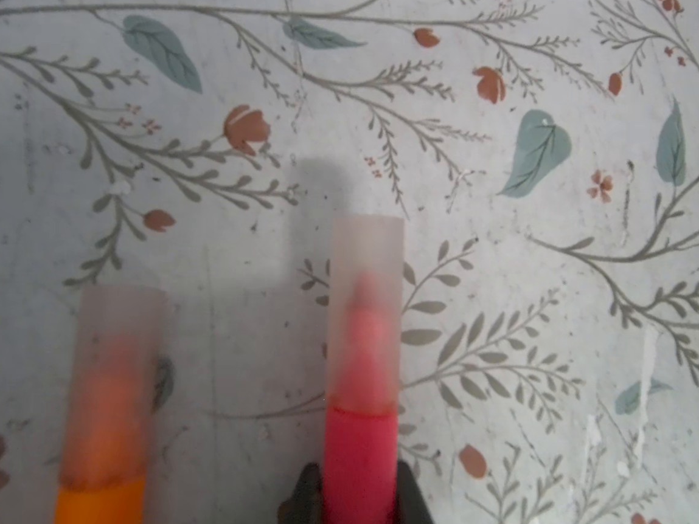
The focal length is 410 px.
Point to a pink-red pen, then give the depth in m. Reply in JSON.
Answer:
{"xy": [359, 494], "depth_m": 0.080}

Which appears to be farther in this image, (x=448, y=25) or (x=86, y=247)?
(x=448, y=25)

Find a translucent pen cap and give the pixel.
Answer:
[365, 292]

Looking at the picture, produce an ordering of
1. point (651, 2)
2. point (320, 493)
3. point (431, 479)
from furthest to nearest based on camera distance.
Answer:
point (651, 2) > point (431, 479) > point (320, 493)

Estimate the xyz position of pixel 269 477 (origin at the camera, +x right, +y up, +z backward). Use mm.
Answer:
(-19, -47, -97)

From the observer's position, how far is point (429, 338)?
112 mm

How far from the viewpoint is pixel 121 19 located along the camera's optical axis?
99 mm

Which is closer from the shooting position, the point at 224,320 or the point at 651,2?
the point at 224,320

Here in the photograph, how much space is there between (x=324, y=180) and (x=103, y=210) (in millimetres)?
52

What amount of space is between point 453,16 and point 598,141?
63 mm

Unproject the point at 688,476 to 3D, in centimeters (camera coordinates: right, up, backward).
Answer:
(10.8, -6.4, -13.1)

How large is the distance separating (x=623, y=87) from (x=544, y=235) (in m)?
0.064

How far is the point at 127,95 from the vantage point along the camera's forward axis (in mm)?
97

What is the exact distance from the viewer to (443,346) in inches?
4.43

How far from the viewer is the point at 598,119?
13.8 cm

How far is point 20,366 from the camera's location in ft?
0.282

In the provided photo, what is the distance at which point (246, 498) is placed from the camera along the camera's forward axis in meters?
0.095

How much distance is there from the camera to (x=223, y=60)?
10.5cm

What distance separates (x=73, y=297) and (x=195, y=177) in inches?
1.42
